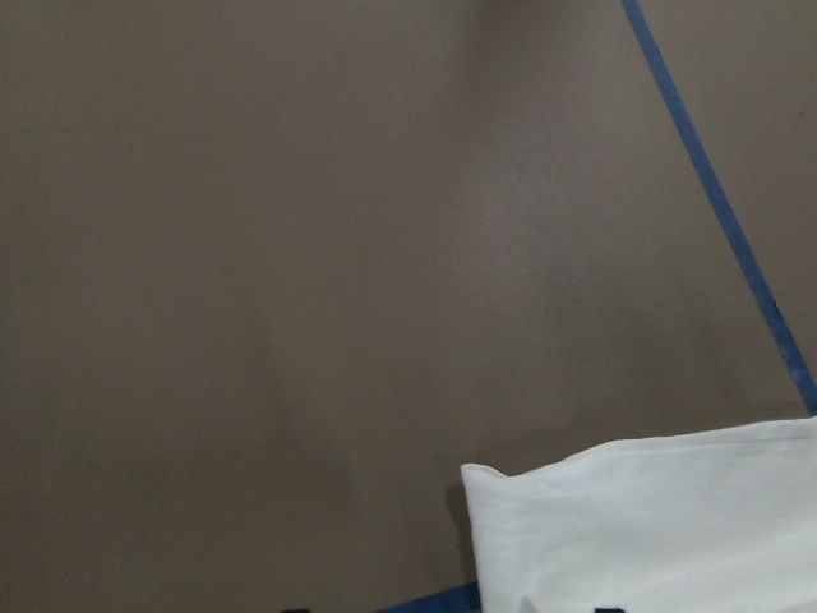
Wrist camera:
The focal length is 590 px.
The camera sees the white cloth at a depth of 0.252 m.
